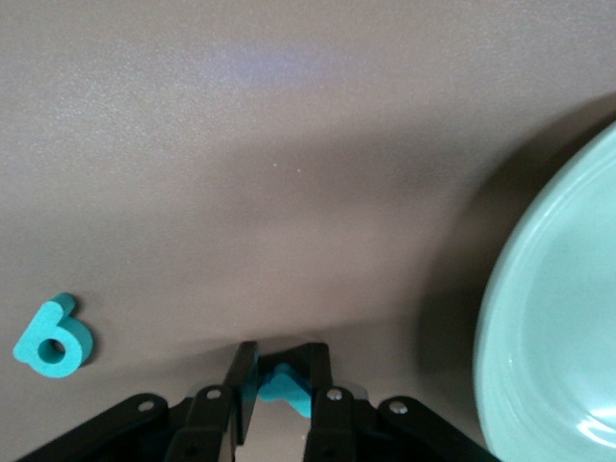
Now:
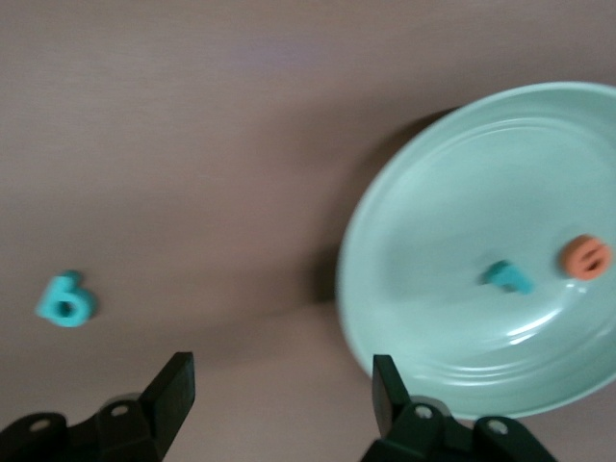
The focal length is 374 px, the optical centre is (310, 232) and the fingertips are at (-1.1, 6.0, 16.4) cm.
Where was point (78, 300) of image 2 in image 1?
[70, 338]
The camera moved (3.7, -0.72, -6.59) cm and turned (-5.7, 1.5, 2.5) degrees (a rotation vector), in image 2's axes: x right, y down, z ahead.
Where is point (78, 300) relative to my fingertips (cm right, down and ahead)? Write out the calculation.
Same point in image 1: (70, 338)
Lens distortion: small, but the point shifts too little to triangulate reliably
Depth by eye ≈ 21.7 cm
Right of the camera = (x - centre x) × depth / focal length = (78 - 310) × 21.7 / 374 = -13.5 cm
Down from the camera = (y - centre y) × depth / focal length = (300 - 232) × 21.7 / 374 = 3.9 cm
Offset = (right, down, depth) - fingertips = (-13.5, 3.9, 21.7) - (-1.1, 6.0, 16.4) = (-12.4, -2.1, 5.3) cm
Between the fingers? no
